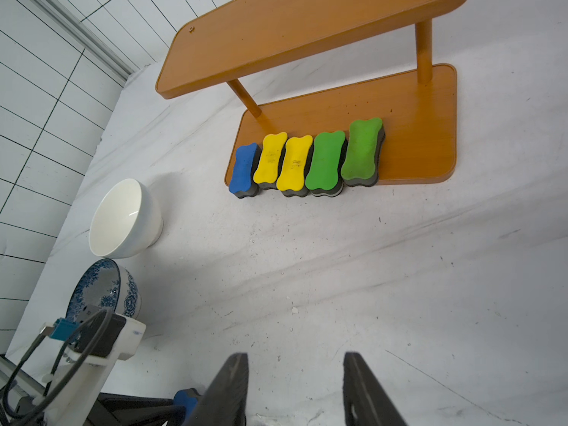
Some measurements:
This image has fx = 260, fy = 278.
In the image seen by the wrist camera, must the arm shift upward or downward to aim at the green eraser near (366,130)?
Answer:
up
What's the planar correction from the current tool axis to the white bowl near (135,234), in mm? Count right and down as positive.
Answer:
[-230, 91]
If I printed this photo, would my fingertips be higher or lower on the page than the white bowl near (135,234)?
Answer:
lower
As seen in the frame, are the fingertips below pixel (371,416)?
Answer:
no
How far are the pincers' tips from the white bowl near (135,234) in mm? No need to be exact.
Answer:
355
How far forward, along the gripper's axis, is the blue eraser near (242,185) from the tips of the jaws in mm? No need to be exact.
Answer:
259
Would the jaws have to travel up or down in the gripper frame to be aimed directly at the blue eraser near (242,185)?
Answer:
down
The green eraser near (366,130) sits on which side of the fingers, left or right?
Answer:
right
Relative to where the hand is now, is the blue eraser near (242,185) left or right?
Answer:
left
